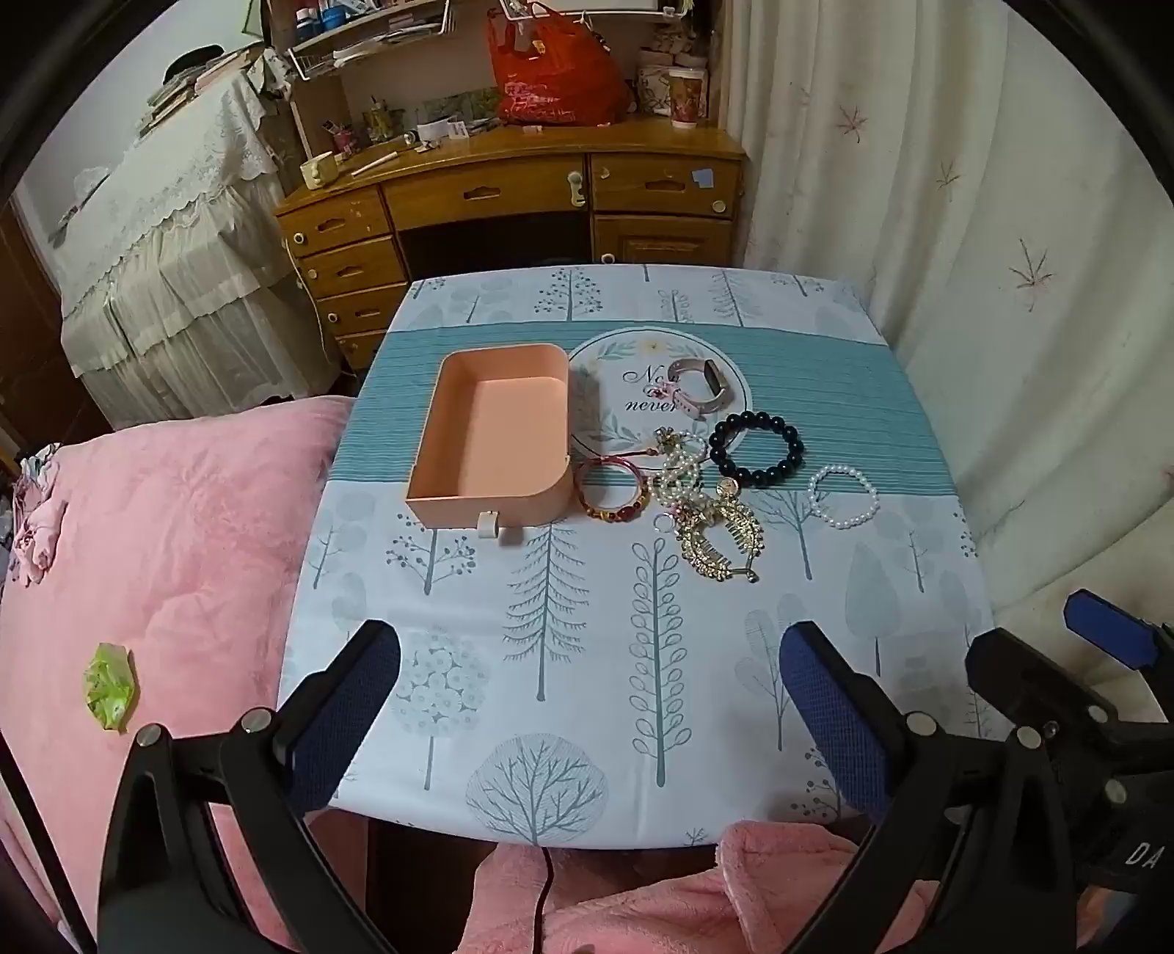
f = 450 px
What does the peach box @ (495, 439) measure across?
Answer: ~0.136 m
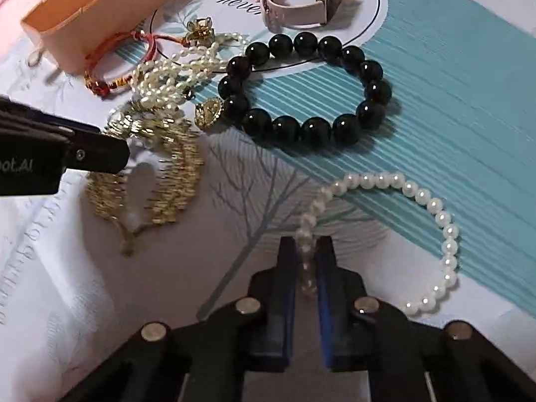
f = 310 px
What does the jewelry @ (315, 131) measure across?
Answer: ~0.091 m
